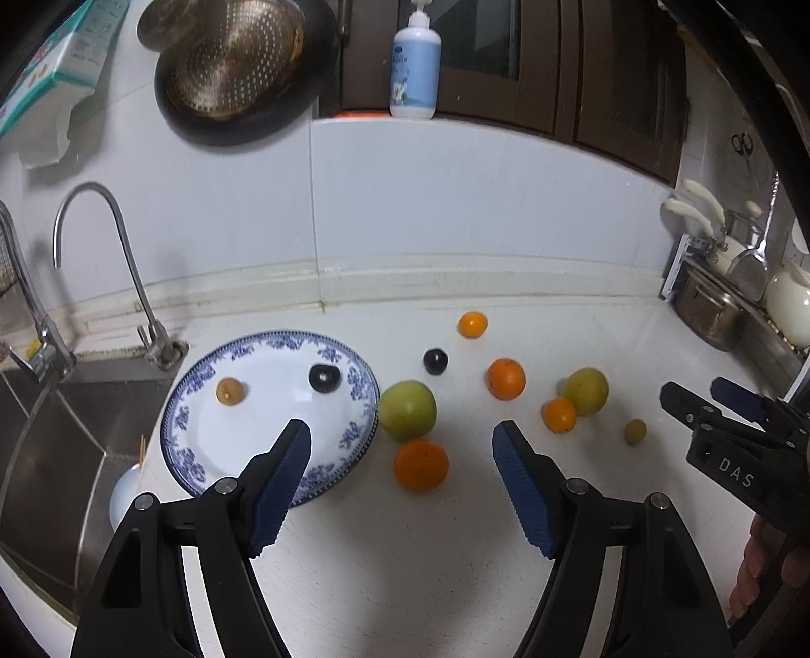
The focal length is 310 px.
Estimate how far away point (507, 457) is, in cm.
9.8
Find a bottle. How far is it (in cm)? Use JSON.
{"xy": [414, 104], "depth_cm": 29.2}
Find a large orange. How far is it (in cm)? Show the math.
Location: (504, 375)
Opposite edges: (505, 358), (505, 400)
Size in pixels = 400 - 358 = 42 px
Real size: about 4.0 cm
Distance from the camera = focal length * real size / size in pixels = 310 * 4.0 / 42 = 29.5 cm
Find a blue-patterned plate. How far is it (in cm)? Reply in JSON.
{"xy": [209, 439], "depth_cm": 23.4}
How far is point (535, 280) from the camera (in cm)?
45.3
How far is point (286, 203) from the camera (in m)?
0.34
